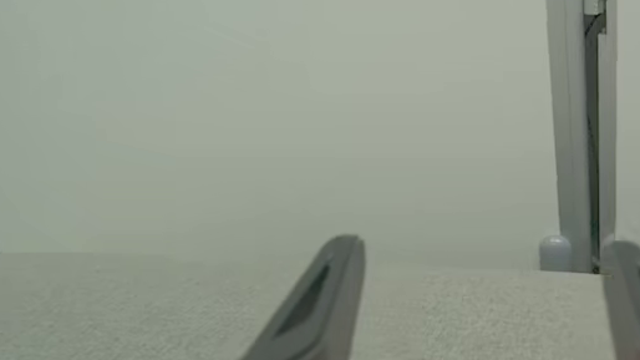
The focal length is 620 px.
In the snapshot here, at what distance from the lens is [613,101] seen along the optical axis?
587 mm

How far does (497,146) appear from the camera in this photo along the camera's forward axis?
26.34 inches

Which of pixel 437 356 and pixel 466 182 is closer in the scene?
pixel 437 356

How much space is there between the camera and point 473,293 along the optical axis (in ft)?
1.299

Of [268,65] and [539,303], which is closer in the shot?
[539,303]

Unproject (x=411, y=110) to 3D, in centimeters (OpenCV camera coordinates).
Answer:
(10.3, -8.1, 70.6)

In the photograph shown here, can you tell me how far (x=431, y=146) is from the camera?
71.2 cm

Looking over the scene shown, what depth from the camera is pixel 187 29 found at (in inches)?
32.22

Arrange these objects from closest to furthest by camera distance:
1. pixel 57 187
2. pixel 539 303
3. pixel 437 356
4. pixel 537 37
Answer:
pixel 437 356 < pixel 539 303 < pixel 537 37 < pixel 57 187

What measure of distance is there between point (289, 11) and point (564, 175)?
0.359 metres

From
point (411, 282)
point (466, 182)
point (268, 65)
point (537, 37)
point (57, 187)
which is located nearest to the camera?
point (411, 282)

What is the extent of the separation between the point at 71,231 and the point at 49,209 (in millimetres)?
46

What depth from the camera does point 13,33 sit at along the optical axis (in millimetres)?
969

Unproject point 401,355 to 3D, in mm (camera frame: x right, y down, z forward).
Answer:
(43, 97, 338)

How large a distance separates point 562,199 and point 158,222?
1.959 feet

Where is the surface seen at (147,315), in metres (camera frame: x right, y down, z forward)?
(-0.114, 0.093, 0.458)

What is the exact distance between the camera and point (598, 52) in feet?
1.935

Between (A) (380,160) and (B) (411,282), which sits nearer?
(B) (411,282)

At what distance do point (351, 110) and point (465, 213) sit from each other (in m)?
0.181

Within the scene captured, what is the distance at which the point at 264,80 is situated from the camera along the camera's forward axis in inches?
31.19

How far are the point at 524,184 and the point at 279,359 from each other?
63.4 cm

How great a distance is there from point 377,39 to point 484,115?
143mm

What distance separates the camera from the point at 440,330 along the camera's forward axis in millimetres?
352
